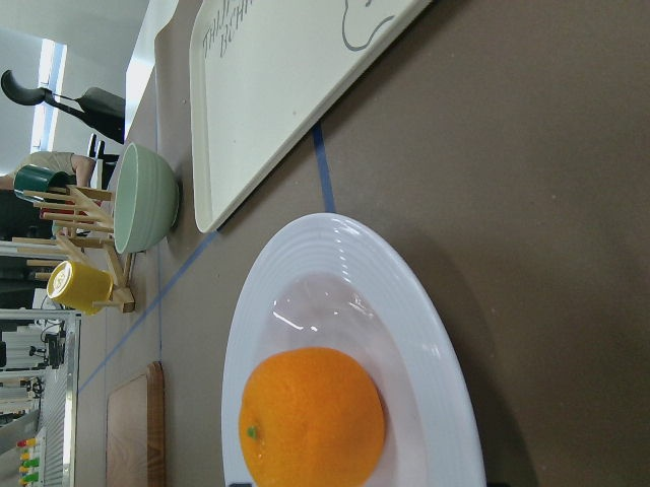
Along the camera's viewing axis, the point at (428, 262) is 22 centimeters out.
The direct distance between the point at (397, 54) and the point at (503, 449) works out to 19 centimeters.
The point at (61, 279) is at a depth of 72 centimeters.
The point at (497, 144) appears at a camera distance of 19 centimeters.
